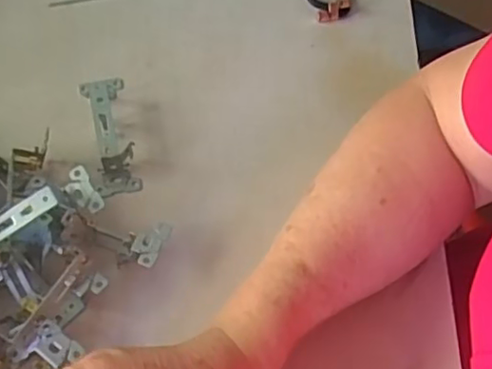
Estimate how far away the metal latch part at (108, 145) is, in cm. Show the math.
Opposite edges: (100, 80), (121, 194)
Actual span ≈ 8.6 cm
Span in the image = √((121 - 100)² + (194 - 80)²) = 116 px
Focal length ≈ 600 px
Distance = focal length × actual span / span in the image = 600 × 8.6 / 116 = 44.5 cm
